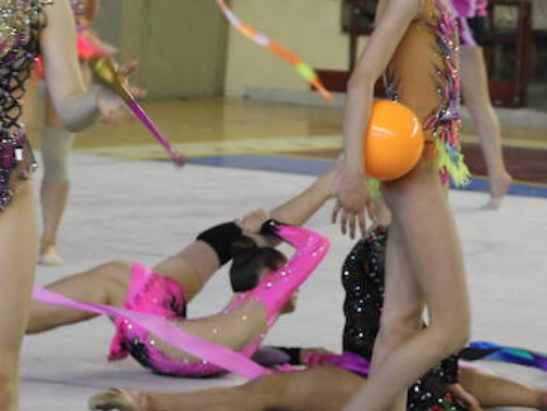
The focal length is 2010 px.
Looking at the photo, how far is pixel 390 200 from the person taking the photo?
4547mm

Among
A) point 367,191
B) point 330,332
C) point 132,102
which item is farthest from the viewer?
point 330,332

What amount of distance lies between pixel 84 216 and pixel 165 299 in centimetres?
370

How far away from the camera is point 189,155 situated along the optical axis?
12.8 metres

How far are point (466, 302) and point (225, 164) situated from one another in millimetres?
7698

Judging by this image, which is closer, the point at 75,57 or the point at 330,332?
the point at 75,57

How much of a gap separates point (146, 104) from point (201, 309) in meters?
10.0

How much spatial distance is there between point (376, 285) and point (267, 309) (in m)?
0.49

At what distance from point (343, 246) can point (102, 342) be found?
2.57 m

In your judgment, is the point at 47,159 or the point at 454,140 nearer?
the point at 454,140

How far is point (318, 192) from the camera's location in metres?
5.99

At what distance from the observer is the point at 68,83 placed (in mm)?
3853

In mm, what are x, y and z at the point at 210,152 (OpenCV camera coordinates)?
(-406, -343, 12980)

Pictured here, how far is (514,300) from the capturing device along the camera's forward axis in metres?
7.49

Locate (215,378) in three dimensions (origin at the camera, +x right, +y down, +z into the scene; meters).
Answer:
(-0.17, 0.51, 5.90)

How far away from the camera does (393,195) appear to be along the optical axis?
453cm

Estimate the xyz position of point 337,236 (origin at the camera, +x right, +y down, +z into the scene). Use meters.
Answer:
(0.29, 0.14, 9.22)

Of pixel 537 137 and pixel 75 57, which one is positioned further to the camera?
pixel 537 137

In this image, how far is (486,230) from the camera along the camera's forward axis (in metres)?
9.52

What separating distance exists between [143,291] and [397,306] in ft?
4.43

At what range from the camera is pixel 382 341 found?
4.57 meters

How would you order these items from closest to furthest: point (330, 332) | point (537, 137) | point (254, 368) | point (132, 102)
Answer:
1. point (132, 102)
2. point (254, 368)
3. point (330, 332)
4. point (537, 137)

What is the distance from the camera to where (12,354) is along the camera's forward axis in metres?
3.76
